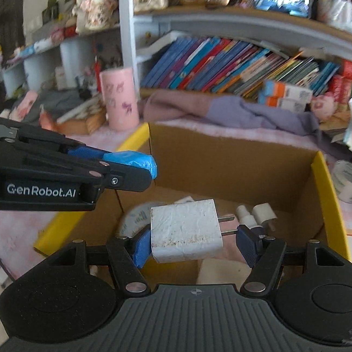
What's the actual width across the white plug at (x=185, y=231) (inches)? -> I'd say 1.7 in.
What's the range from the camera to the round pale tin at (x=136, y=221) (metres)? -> About 0.236 m from the camera.
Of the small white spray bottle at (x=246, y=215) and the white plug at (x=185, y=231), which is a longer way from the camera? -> Farther: the small white spray bottle
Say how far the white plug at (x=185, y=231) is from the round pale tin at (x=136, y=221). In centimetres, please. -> It comes to 13.6 cm.
